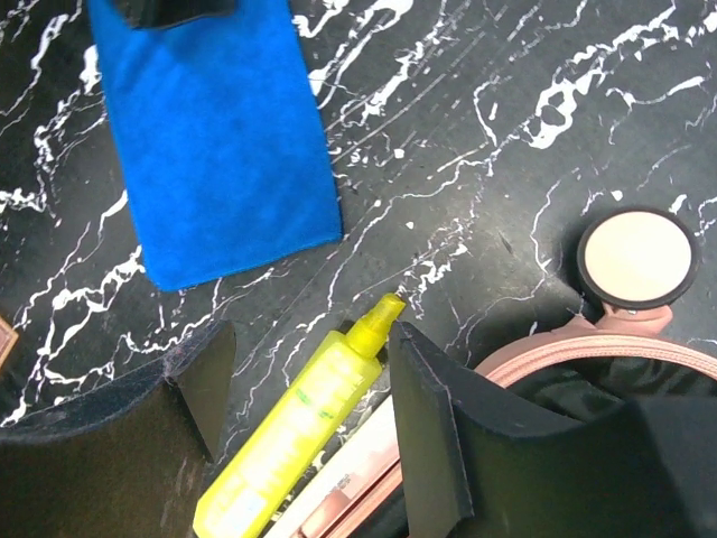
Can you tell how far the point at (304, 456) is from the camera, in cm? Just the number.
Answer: 31.3
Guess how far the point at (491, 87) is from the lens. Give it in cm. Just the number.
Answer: 31.6
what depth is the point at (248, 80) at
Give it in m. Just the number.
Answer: 0.337
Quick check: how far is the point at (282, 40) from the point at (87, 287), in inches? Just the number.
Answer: 9.7
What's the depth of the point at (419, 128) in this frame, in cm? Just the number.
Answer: 32.5
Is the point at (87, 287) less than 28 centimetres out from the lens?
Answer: No
